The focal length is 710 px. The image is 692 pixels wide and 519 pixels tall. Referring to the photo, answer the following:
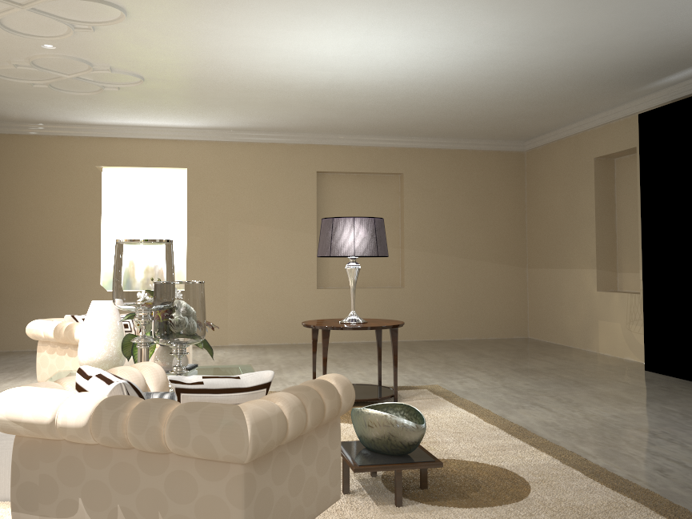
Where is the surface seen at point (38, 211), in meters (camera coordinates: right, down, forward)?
(-3.24, -0.51, 7.40)

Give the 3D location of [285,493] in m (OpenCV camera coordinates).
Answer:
(-0.16, 0.61, 1.88)

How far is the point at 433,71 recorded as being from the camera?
17.8 ft

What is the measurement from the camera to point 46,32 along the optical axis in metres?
4.45

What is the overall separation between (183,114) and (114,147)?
109cm

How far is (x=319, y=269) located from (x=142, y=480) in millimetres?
6384

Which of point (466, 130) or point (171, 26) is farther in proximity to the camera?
point (466, 130)

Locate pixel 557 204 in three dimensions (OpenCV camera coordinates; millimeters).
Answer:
(2337, -608, 7848)

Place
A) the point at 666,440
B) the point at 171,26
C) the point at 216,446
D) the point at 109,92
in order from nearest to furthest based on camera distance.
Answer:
1. the point at 216,446
2. the point at 666,440
3. the point at 171,26
4. the point at 109,92

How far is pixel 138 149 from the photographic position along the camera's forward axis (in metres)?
7.62

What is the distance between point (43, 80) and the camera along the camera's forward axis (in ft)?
18.4

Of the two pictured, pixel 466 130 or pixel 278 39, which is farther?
pixel 466 130

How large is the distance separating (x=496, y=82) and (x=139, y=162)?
13.0 ft

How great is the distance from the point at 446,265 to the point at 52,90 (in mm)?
4644

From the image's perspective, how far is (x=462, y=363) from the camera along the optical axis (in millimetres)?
6398

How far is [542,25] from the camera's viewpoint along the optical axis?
435 cm

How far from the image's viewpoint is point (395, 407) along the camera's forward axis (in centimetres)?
288

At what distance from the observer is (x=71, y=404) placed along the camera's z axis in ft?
6.09

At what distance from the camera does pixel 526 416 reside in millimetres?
4178

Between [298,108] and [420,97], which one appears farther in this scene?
[298,108]

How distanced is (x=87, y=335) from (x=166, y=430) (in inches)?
86.4

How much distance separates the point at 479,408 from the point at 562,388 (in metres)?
1.05

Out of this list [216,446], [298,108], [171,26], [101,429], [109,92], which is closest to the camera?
[216,446]
